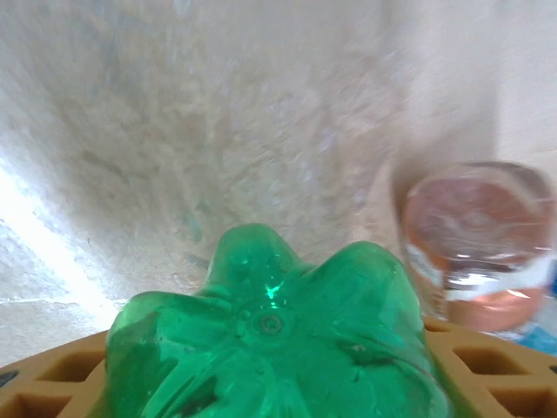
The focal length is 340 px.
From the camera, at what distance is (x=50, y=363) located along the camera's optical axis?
0.226 feet

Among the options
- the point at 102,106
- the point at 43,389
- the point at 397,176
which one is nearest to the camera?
the point at 43,389

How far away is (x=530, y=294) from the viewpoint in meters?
0.126

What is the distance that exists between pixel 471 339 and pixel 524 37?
6.16 inches

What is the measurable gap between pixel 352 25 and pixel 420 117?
0.055m

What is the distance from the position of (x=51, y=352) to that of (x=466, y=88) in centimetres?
18.2

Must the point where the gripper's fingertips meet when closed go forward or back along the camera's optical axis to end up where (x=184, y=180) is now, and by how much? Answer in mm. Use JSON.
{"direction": "forward", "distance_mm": 25}

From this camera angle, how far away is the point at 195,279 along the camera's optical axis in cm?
13.7

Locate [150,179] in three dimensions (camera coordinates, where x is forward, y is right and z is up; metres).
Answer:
(0.113, -0.041, 0.009)

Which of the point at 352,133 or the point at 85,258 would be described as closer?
the point at 85,258

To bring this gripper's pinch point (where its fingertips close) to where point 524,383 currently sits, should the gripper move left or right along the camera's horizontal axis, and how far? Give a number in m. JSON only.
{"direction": "right", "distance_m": 0.042}

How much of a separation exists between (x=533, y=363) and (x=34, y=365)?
0.097 m

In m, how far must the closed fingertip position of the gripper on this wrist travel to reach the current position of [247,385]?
0.042

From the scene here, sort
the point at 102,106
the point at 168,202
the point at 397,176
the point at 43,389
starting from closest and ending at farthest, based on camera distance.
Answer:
the point at 43,389 < the point at 102,106 < the point at 168,202 < the point at 397,176

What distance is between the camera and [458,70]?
149 millimetres

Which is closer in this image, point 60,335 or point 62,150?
point 62,150

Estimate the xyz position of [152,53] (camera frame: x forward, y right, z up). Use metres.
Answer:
(0.098, -0.036, 0.045)

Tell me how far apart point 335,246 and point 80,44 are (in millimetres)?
126

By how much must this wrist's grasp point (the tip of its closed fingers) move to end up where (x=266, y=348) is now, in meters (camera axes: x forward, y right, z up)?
(-0.036, -0.002, 0.010)

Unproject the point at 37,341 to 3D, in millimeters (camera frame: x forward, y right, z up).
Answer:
(121, -85, -49)

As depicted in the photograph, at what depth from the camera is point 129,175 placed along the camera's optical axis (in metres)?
0.110

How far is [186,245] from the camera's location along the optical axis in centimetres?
12.9

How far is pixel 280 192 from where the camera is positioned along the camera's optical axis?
0.449ft

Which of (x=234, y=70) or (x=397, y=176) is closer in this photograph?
(x=234, y=70)

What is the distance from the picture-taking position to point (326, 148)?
137 mm

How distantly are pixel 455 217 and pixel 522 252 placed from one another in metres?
0.025

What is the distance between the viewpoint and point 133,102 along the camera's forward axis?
10.1cm
